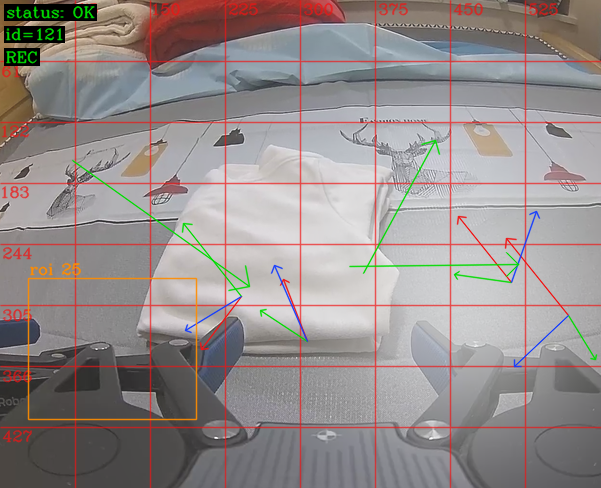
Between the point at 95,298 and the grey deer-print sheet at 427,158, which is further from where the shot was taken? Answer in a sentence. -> Checking the grey deer-print sheet at 427,158 against the point at 95,298, the farther from the camera turns out to be the grey deer-print sheet at 427,158.
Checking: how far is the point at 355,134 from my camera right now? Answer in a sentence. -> Looking through the camera, the point at 355,134 is about 0.584 m away.
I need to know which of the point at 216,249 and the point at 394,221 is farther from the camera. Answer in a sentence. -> Of the pair the point at 216,249 and the point at 394,221, the one farther out is the point at 394,221.
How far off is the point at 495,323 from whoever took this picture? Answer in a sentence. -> The distance between the camera and the point at 495,323 comes out to 0.294 m.
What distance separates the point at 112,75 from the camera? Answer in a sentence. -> The point at 112,75 sits 0.874 m from the camera.
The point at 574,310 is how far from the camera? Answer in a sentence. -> The z-distance from the camera to the point at 574,310 is 0.282 m.
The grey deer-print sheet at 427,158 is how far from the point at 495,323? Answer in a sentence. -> The distance of the point at 495,323 from the grey deer-print sheet at 427,158 is about 0.290 m.
